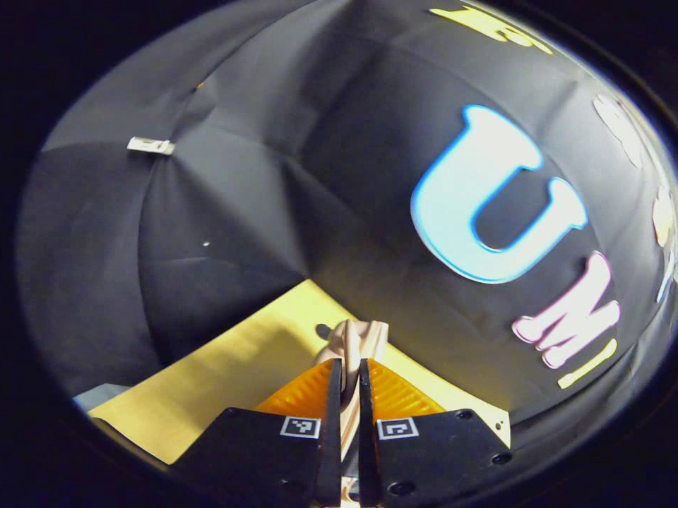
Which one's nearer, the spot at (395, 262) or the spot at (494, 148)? The spot at (494, 148).
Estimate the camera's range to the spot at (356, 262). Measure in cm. 52.6 centimeters.
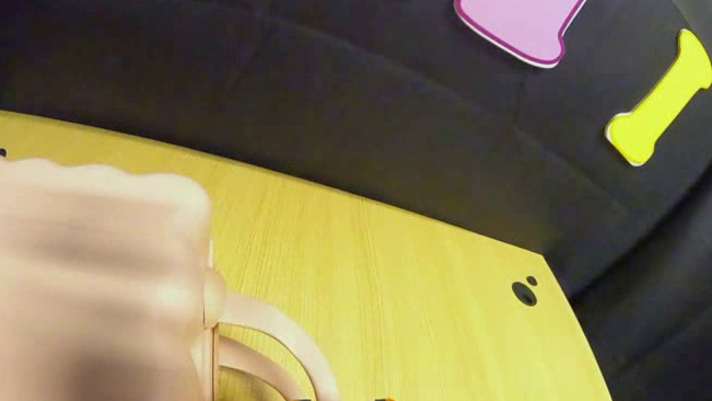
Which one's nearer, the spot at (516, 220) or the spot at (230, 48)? The spot at (230, 48).
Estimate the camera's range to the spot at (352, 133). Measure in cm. 44.4 centimeters.
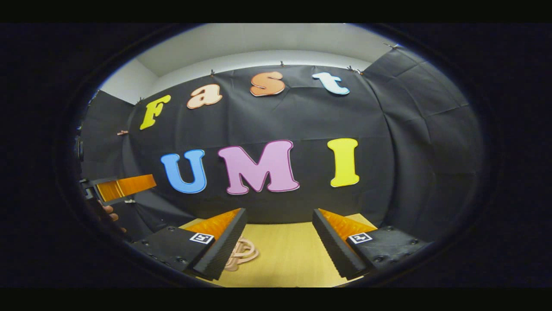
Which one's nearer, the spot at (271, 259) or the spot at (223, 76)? The spot at (271, 259).
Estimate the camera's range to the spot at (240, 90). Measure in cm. 54.9 centimeters.
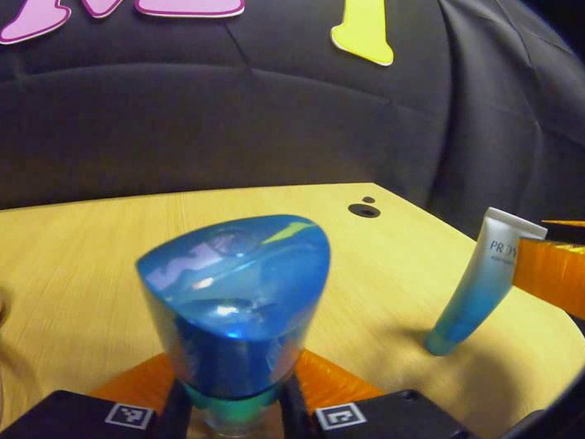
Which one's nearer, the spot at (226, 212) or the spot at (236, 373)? The spot at (236, 373).
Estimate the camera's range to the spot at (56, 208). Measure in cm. 32.9 centimeters.
